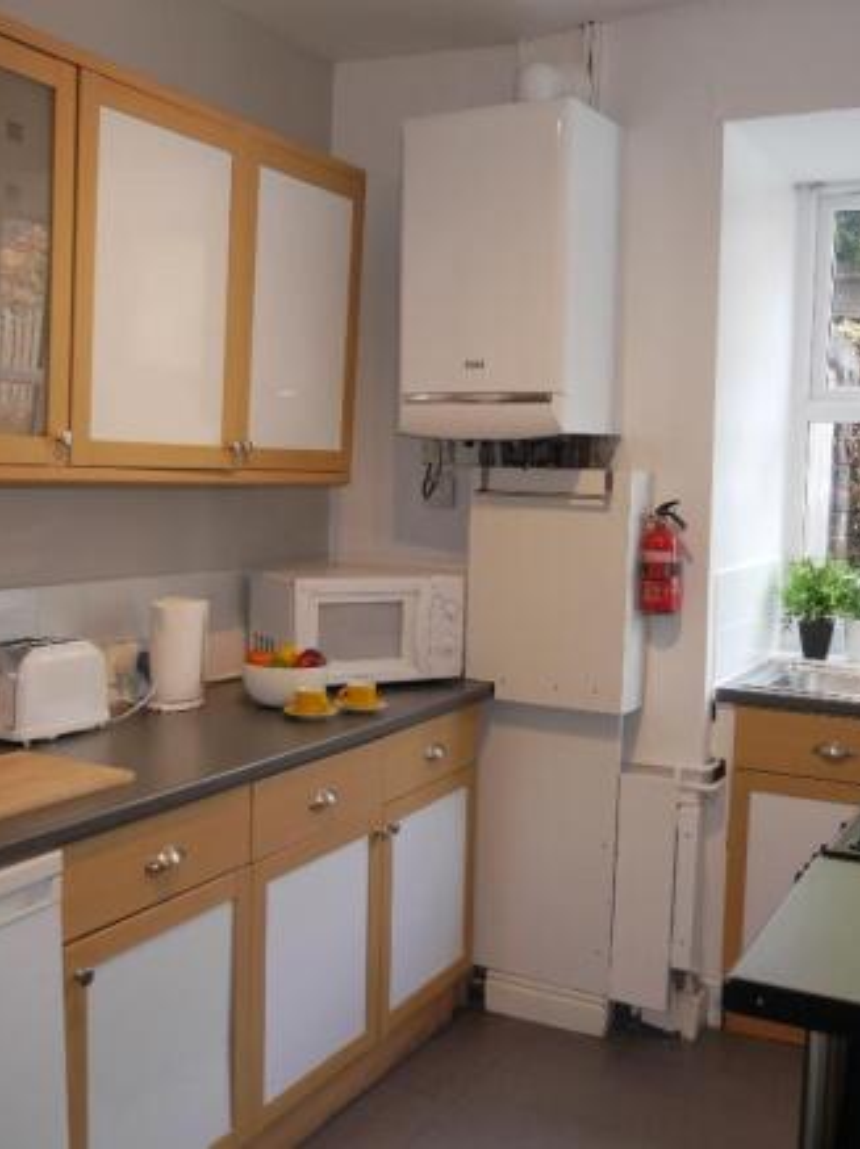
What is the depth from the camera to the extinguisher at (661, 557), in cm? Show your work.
Opposite edges: (663, 502), (659, 615)
True span across the view ~ 28.8 cm
Span in the image = sqrt((663 - 659)**2 + (615 - 502)**2) = 113 px
Focal length ~ 1240 px
Depth = focal length * true span / span in the image = 1240 * 28.8 / 113 = 316.0 cm
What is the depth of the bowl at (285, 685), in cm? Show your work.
Opposite edges: (241, 682), (327, 684)
True span across the view ~ 21.1 cm
Span in the image = sqrt((327 - 241)**2 + (684 - 682)**2) = 86 px
Depth = focal length * true span / span in the image = 1240 * 21.1 / 86 = 304.2 cm
